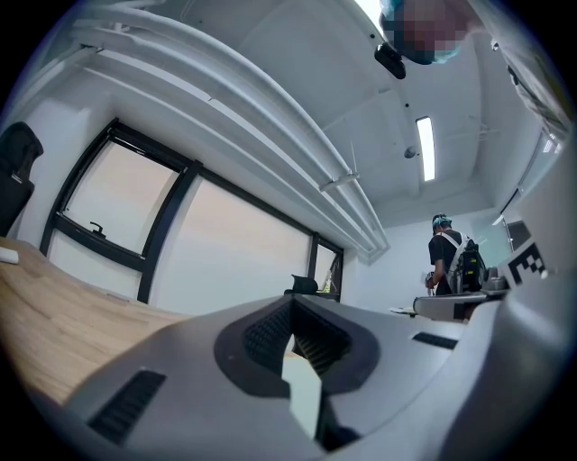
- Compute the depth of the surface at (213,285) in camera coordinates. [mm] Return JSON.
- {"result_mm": 975}
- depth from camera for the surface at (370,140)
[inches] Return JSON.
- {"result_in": 72.3}
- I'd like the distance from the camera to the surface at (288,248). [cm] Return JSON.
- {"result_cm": 163.0}
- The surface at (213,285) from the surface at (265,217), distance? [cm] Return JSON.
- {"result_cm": 84.7}
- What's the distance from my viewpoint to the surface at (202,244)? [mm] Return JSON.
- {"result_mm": 987}
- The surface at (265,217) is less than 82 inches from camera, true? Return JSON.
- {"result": true}
